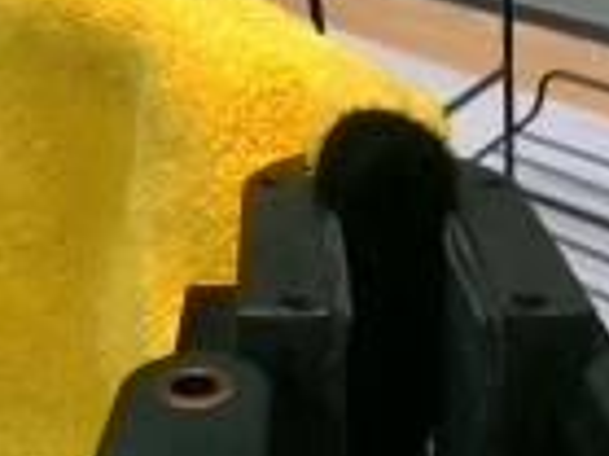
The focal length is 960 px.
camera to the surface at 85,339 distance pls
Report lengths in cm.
about 18.8 cm
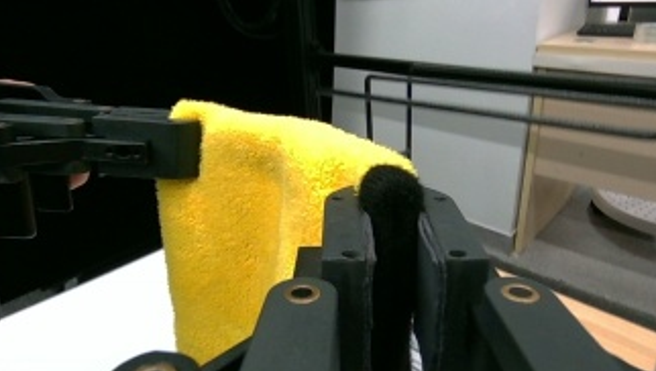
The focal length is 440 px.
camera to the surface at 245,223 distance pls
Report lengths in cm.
about 18.5 cm
